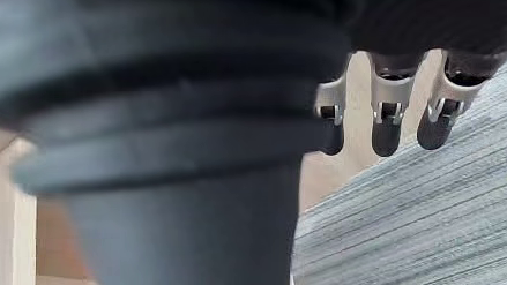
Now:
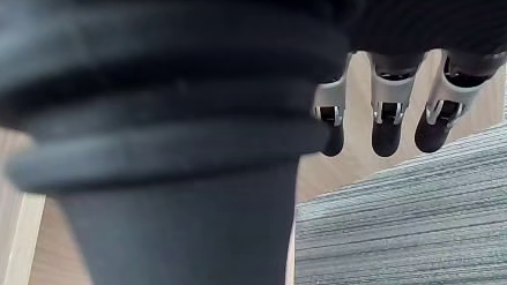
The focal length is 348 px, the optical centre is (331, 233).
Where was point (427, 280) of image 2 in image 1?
[427, 268]
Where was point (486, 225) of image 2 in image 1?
[470, 201]
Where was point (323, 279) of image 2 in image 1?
out of view
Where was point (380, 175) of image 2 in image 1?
[358, 179]
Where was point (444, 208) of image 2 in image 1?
[425, 194]
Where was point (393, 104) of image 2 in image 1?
on the gripper
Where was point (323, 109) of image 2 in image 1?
on the gripper
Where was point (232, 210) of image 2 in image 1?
on the gripper
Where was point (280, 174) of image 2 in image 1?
on the gripper
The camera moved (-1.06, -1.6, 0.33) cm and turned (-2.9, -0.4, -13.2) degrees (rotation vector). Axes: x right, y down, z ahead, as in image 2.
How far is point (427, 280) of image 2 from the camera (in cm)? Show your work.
Match in image 1: (427, 268)
Lens distortion: small
With the camera's turn undone = (427, 268) rotated by (2.9, 0.4, 13.2) degrees = (421, 272)
Disparity in y = 272 - 280 = -8 px, too small to triangulate
Depth: about 62.2 cm
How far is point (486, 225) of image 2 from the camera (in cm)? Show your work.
Match in image 1: (470, 201)
Lens distortion: small
With the camera's turn undone = (470, 201) rotated by (2.9, 0.4, 13.2) degrees = (479, 216)
Disparity in y = 216 - 225 = -9 px, too small to triangulate
Depth: about 60.6 cm
